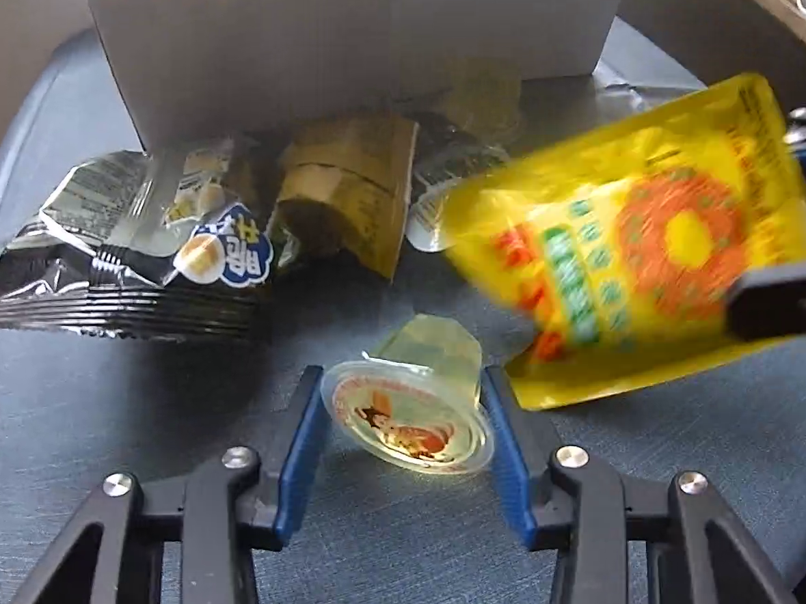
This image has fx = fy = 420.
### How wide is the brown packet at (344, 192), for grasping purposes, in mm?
45 millimeters.

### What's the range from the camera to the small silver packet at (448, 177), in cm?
15.9 centimeters.

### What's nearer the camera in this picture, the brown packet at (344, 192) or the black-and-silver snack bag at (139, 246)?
The black-and-silver snack bag.

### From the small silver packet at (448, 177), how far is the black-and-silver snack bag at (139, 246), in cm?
11.3 centimeters.

